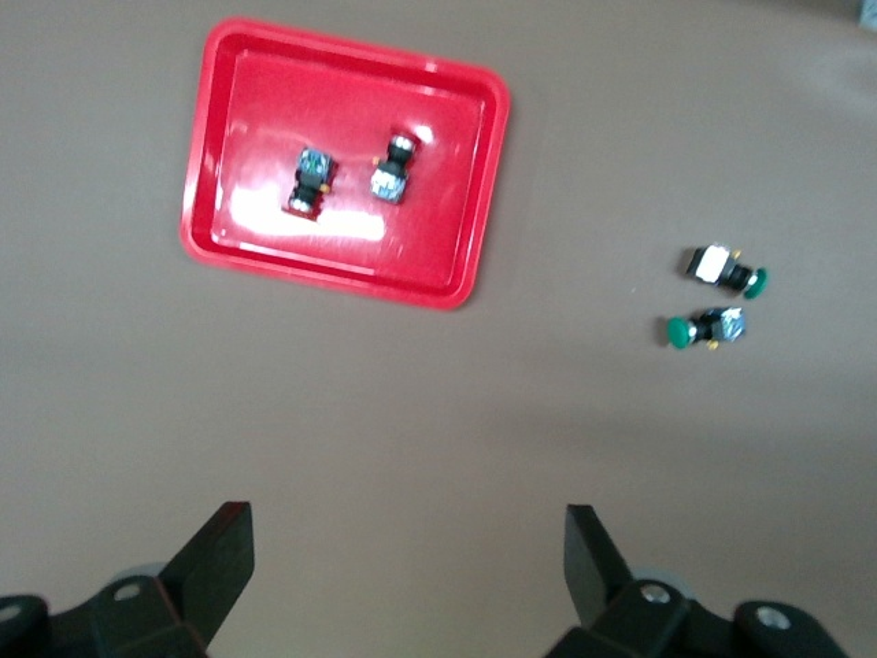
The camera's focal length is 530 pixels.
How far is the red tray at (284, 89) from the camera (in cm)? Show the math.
Actual size ≈ 33.2 cm
Edge pixels: (193, 134), (490, 194)
Apparent size = √((490 − 193)² + (194 − 134)²) = 303 px
Distance from the camera = focal length × actual size ÷ apparent size = 530 × 33.2 ÷ 303 = 58.1 cm
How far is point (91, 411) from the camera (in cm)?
64.3
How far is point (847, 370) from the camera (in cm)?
64.0
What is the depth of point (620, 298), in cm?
62.8
